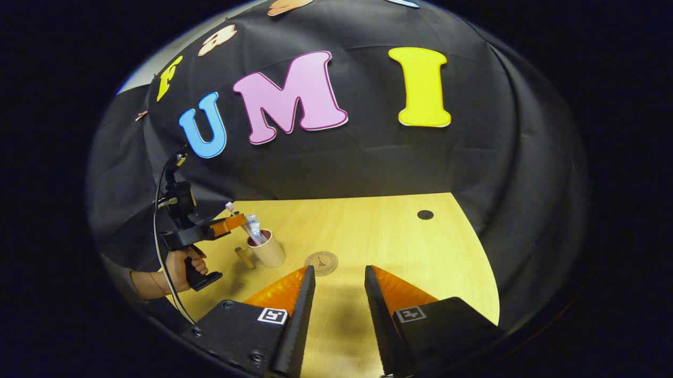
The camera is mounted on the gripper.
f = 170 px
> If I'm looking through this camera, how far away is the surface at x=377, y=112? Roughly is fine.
I'd estimate 46 cm.
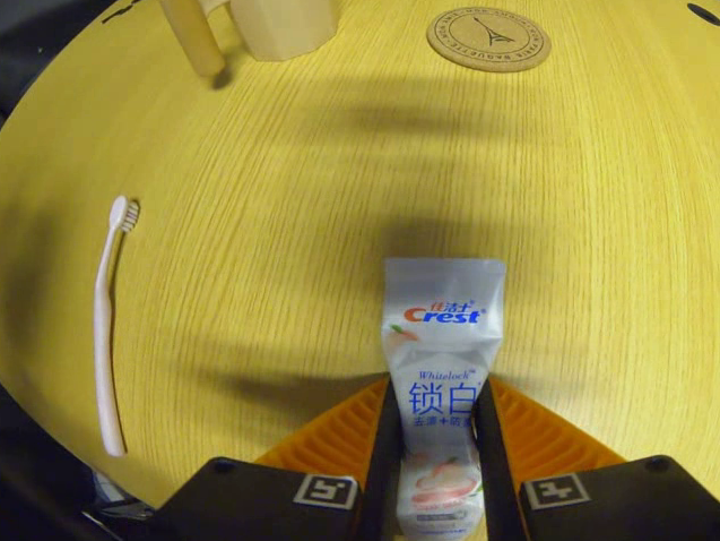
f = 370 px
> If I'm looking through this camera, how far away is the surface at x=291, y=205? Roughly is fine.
I'd estimate 18 cm.
